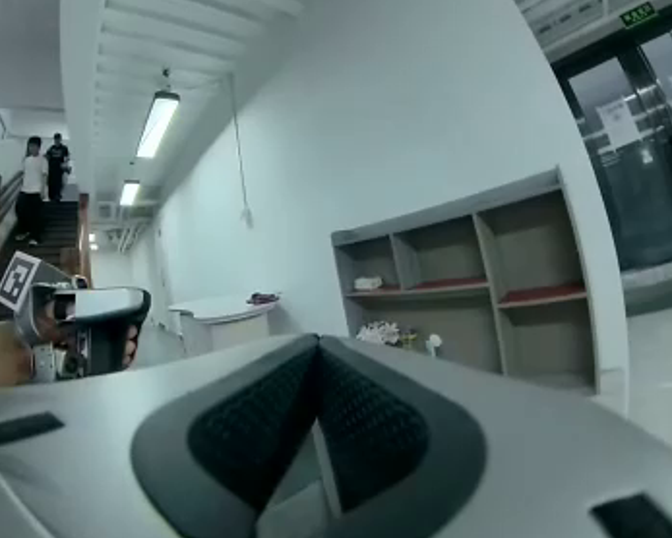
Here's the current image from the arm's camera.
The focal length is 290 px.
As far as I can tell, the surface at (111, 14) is 107.1 centimeters from the camera.
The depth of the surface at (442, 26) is 79.7 centimeters.
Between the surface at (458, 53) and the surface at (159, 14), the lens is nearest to the surface at (458, 53).
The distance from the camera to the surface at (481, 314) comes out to 96.5 centimeters.
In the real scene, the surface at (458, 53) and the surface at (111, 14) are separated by 203.9 centimeters, point to point.
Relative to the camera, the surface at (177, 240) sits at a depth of 362.5 centimeters.
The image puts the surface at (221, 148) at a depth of 226.1 centimeters.
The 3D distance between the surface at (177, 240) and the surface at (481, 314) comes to 373.5 centimeters.
